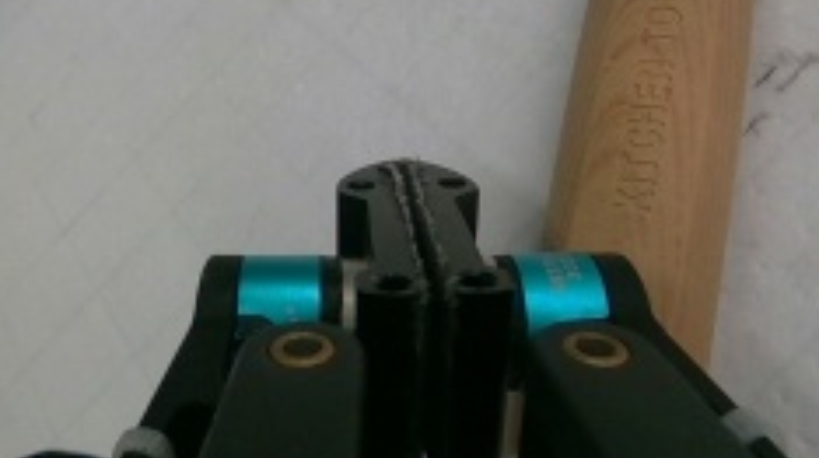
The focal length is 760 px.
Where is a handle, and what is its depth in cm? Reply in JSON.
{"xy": [677, 43], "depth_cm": 10.3}
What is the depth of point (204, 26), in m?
0.179
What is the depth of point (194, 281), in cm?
15.1
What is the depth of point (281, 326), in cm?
7.3
